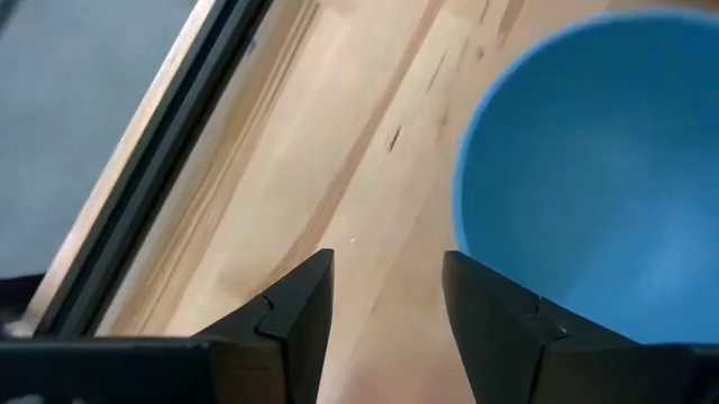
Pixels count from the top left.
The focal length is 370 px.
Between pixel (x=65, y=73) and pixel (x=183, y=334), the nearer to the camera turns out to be pixel (x=183, y=334).
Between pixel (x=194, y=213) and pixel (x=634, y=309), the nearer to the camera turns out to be pixel (x=634, y=309).
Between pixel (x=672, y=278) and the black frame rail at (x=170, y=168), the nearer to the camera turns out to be pixel (x=672, y=278).
